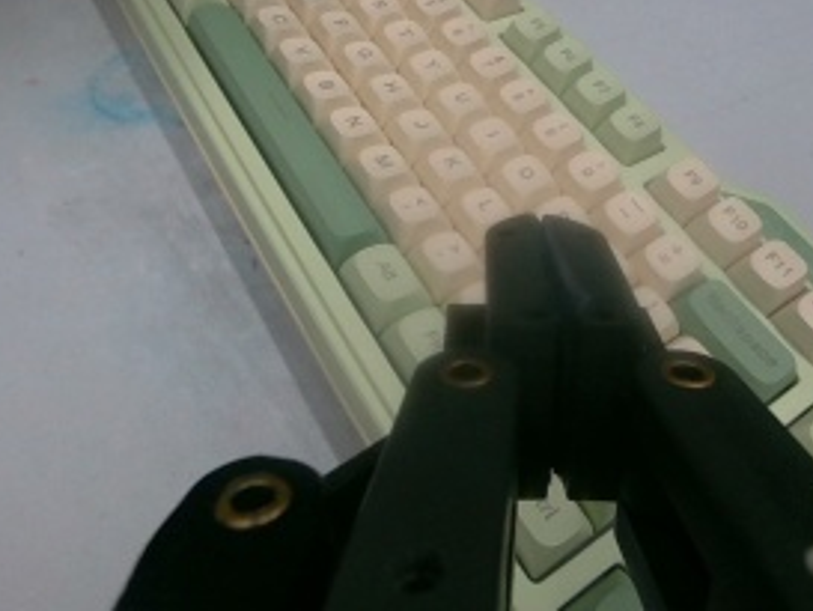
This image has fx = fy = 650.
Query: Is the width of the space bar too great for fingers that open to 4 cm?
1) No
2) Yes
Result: 1
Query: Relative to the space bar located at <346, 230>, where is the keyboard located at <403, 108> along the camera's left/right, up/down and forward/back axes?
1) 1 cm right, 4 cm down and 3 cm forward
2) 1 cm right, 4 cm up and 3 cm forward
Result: 2
